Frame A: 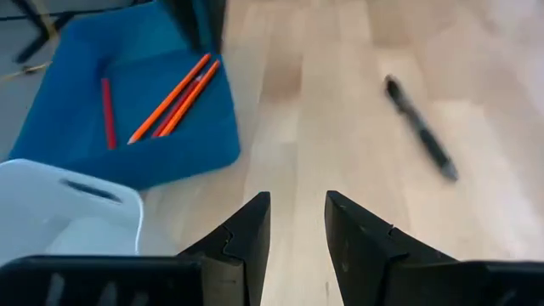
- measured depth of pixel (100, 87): 36.7 cm.
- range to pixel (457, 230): 21.2 cm.
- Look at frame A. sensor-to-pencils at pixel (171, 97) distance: 32.9 cm.
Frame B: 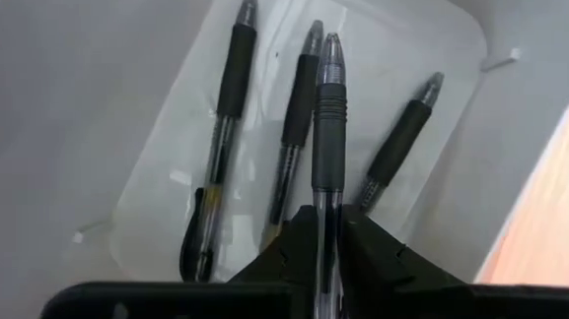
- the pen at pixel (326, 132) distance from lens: 10.1 cm.
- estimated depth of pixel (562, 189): 14.4 cm.
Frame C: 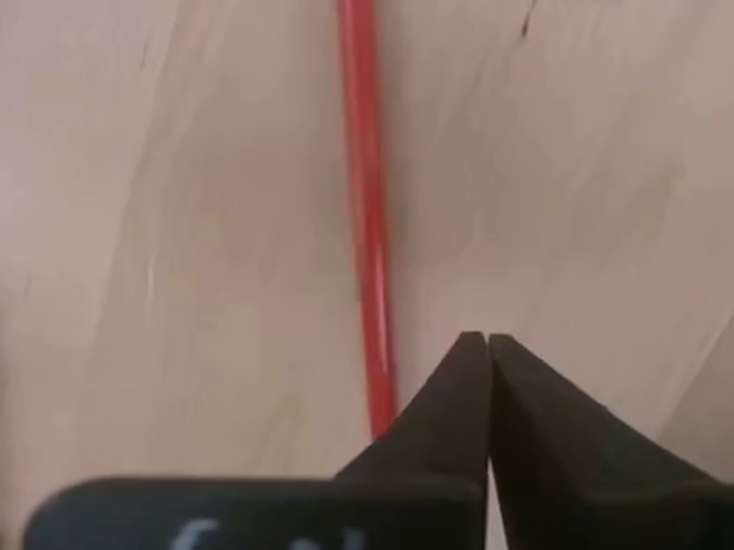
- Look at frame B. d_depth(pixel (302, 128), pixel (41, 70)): 4.2 cm.
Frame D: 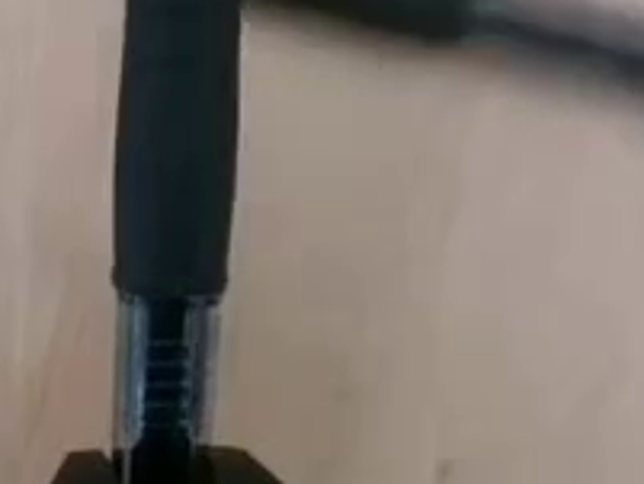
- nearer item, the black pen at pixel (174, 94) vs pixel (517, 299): The black pen at pixel (174, 94).
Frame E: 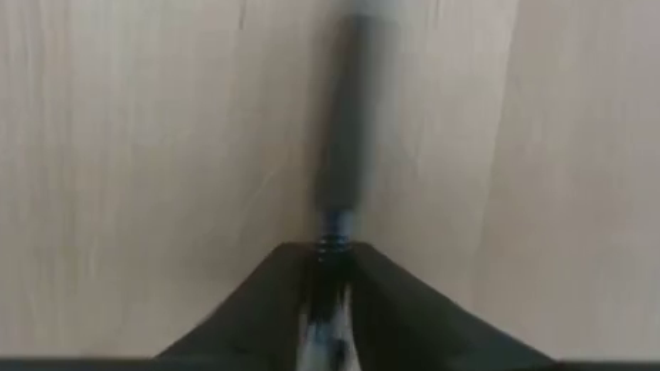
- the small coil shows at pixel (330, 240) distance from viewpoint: 9.3 cm.
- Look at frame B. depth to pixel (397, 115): 14.4 cm.
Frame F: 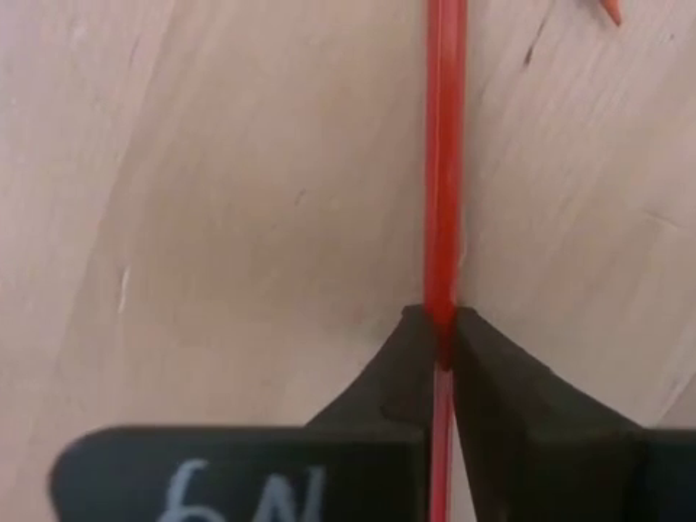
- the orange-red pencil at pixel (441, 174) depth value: 8.8 cm.
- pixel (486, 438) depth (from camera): 6.6 cm.
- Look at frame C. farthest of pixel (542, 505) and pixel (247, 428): Pixel (247, 428).
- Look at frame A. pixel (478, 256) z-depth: 20.0 cm.
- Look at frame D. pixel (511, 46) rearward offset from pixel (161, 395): 7.0 cm.
